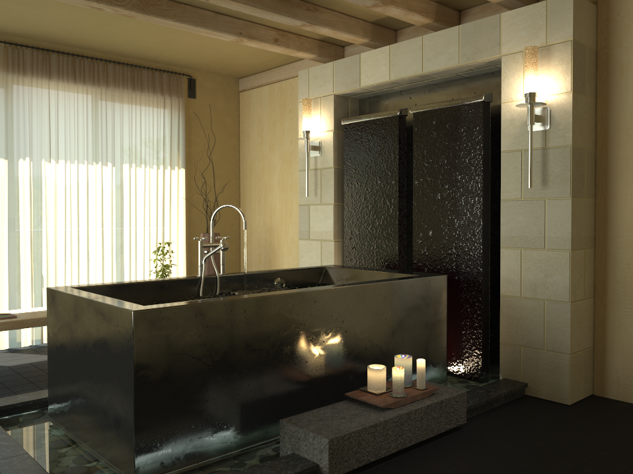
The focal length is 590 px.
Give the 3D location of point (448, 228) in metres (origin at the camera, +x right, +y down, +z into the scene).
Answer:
(0.93, -0.06, 4.10)

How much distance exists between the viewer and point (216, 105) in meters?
6.30

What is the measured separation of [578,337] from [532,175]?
1.01 metres

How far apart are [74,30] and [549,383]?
175 inches

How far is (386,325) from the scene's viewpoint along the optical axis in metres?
3.40

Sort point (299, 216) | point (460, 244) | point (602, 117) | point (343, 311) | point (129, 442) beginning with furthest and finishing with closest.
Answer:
point (299, 216) > point (460, 244) > point (602, 117) > point (343, 311) > point (129, 442)

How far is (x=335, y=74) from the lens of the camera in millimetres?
4881

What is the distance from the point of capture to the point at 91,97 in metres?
5.36

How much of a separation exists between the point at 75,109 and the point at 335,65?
7.83 feet

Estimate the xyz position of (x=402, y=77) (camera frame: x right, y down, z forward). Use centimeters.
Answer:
(64, -119, 435)

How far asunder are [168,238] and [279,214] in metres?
1.14

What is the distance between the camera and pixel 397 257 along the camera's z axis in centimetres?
446

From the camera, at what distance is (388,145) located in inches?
177

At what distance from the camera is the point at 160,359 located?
245 cm

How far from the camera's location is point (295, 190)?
19.1 ft

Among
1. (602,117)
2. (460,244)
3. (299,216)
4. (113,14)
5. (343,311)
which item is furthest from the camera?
(299,216)

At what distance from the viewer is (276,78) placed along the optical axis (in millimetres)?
5980

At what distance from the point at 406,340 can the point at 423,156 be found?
143cm

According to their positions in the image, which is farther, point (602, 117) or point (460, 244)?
point (460, 244)

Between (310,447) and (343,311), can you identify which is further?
(343,311)

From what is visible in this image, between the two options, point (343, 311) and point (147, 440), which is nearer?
point (147, 440)

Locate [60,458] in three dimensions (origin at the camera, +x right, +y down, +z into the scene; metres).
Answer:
(-1.18, 1.02, 2.72)

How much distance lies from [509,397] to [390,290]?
1003 millimetres
